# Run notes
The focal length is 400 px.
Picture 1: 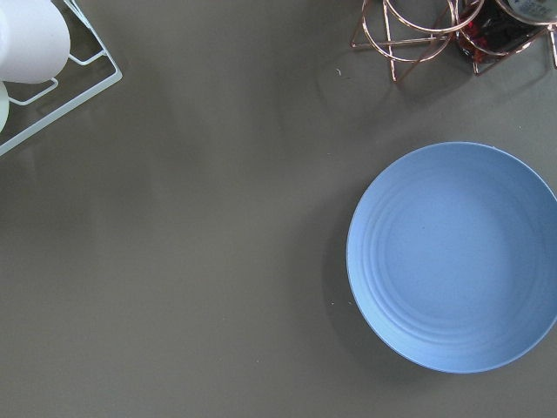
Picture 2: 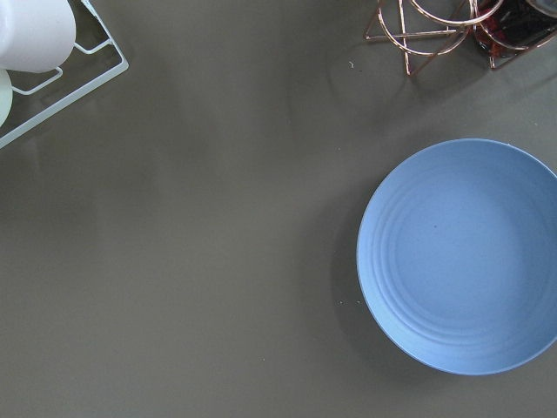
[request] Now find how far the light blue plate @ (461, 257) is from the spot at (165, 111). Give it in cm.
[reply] 33.3 centimeters
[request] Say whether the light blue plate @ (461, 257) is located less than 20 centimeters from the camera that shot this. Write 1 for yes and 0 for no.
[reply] 0
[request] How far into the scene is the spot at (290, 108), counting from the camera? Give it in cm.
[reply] 41.0 centimeters
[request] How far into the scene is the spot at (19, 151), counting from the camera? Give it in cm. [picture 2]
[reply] 40.0 centimeters
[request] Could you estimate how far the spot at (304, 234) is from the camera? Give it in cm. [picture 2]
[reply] 40.8 centimeters
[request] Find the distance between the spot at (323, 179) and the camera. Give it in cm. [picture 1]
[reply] 42.1 centimeters
